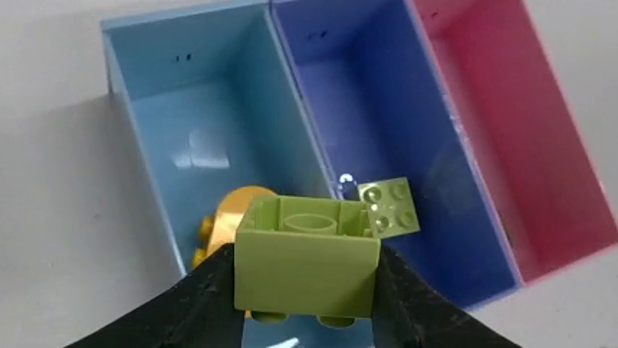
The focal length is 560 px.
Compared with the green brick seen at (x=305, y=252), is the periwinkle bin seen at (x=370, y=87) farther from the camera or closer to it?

farther

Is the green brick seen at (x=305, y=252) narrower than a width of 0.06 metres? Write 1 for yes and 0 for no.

1

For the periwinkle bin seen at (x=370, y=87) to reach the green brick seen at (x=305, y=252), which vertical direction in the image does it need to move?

down

